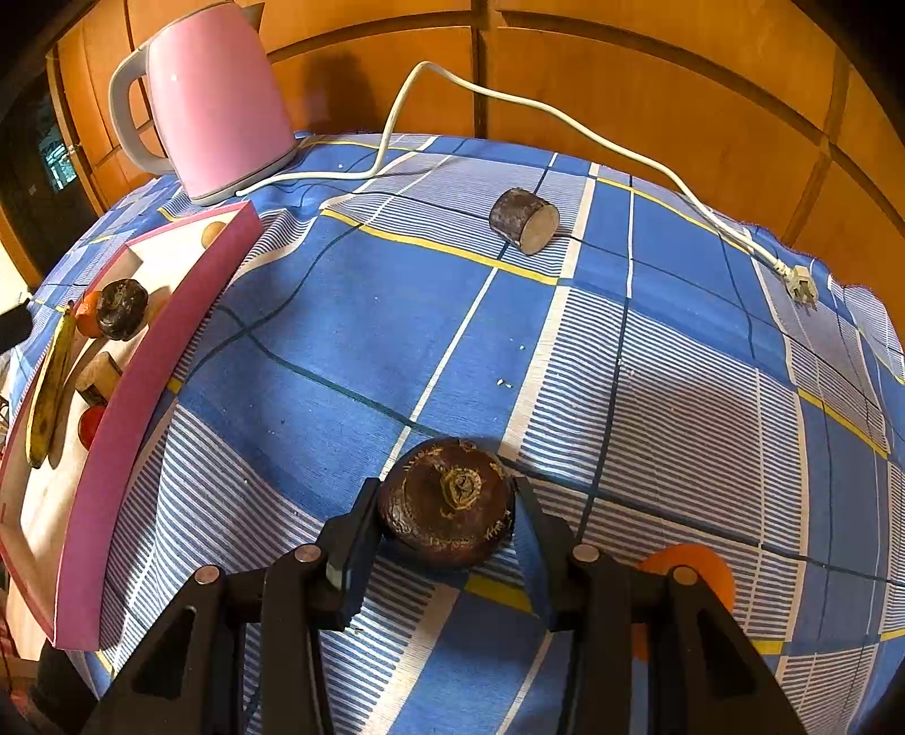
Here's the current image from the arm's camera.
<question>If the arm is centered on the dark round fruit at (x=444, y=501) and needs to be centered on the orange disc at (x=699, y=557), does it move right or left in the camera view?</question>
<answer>Right.</answer>
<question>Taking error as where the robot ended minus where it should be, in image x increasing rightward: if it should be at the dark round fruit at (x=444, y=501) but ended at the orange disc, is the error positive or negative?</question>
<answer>Positive.</answer>
